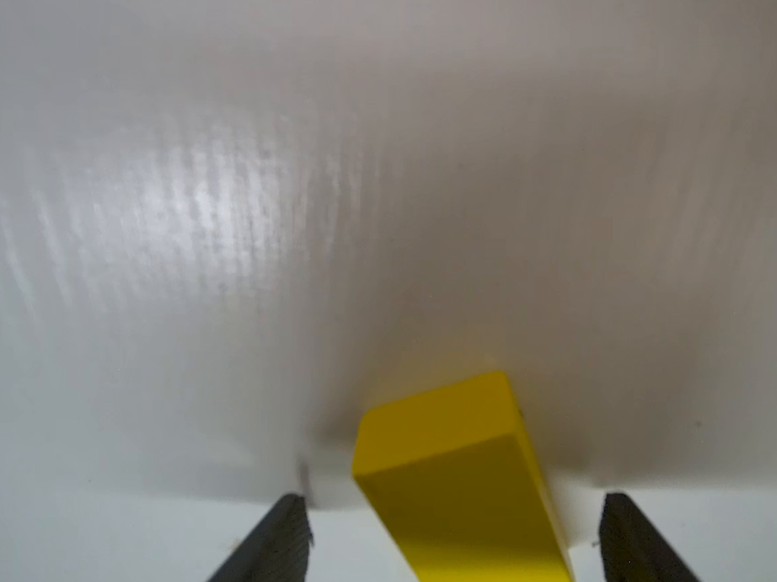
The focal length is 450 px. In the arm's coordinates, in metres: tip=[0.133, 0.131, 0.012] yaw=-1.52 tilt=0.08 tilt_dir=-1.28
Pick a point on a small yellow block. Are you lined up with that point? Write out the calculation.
Small yellow block: pixel (467, 500)
Where the gripper would land: (445, 529)
Error right in the image ~ 0.004 m
Error up in the image ~ 0.016 m
Image right, in the arm's axes = (cos(yaw), sin(yaw)) = (cos(-1.52), sin(-1.52)) = (0.051, -0.999)
Image up, in the arm's axes = (-sin(yaw), cos(yaw)) = (0.999, 0.051)
Move = error right * image right + error up * image up = 0.004 * (0.051, -0.999) + 0.016 * (0.999, 0.051) = (0.016, -0.003) m
Target = tip + move = (0.133, 0.131) + (0.016, -0.003) = (0.149, 0.128) m
Length of the move = sqrt(0.016**2 + (-0.003)**2) = 0.016 m
Lined up (within 0.02 m)? 0.016 < 0.02, so yes
